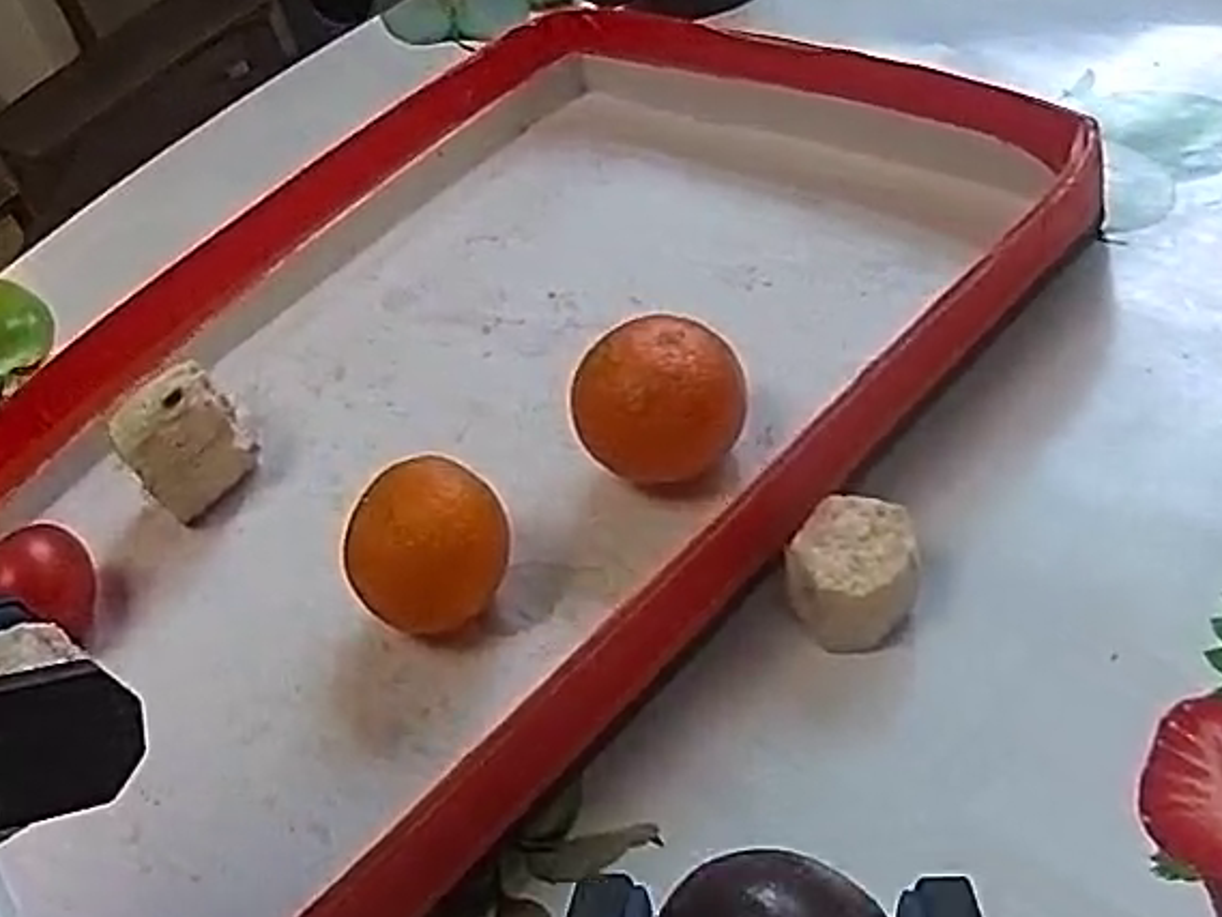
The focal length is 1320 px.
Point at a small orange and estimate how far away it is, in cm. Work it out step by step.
Location: (424, 535)
Edge pixels: (384, 622), (469, 470)
Span in the image = sqrt((469 - 384)^2 + (622 - 470)^2) = 174 px
Real span ≈ 3.4 cm
Depth = focal length * real span / span in the image = 1320 * 3.4 / 174 = 25.8 cm
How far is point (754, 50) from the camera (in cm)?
35.6
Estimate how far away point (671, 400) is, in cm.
26.2
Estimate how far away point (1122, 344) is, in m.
0.29
